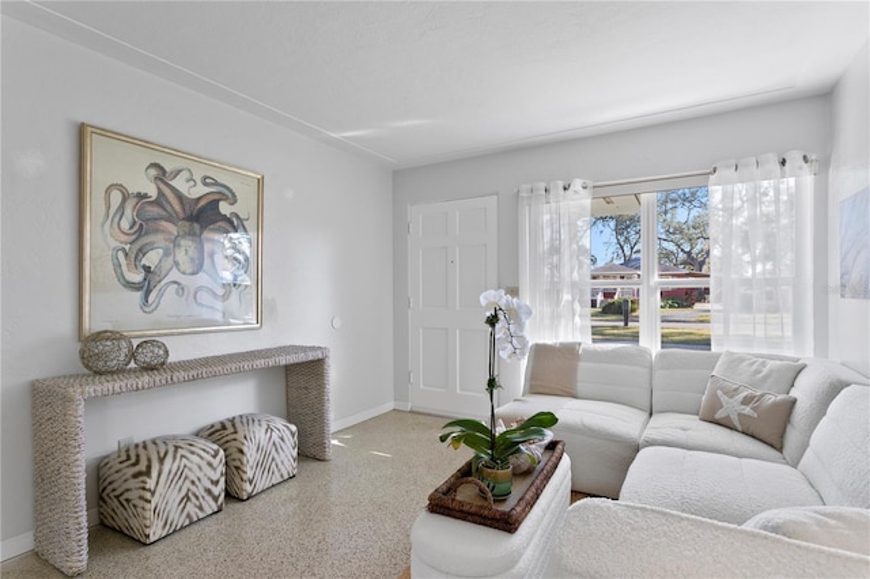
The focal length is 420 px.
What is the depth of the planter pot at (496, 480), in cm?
140.2
